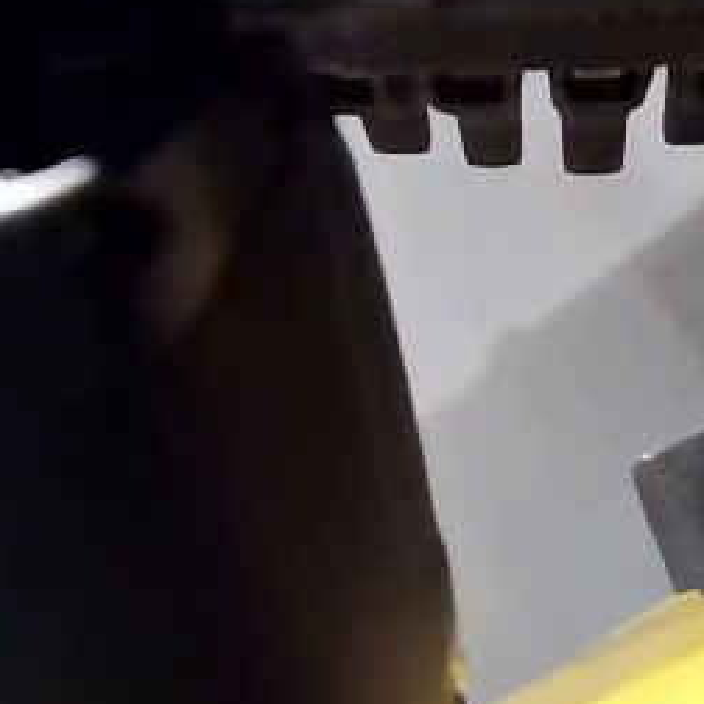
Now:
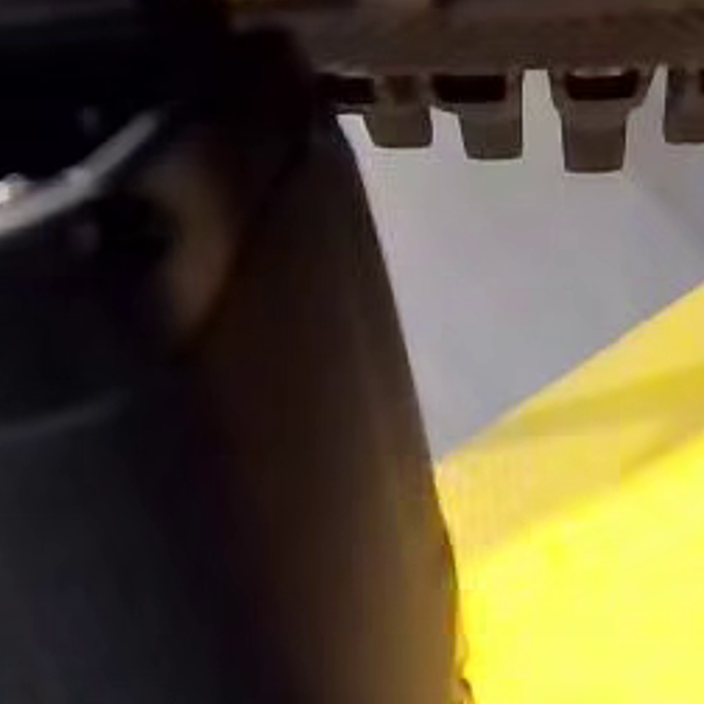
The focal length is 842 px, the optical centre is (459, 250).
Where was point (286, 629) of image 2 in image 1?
on the gripper
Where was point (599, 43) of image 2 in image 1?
on the gripper
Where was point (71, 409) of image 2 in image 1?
on the gripper
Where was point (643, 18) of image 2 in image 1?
on the gripper
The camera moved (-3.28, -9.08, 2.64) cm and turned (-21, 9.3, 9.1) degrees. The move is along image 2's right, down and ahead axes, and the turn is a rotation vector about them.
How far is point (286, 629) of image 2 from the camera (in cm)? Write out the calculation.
Match in image 1: it moves with the camera, so can't triangulate
Depth by eye ≈ 6.1 cm
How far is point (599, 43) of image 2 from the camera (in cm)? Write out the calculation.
Match in image 1: it moves with the camera, so can't triangulate
Depth by eye ≈ 7.2 cm
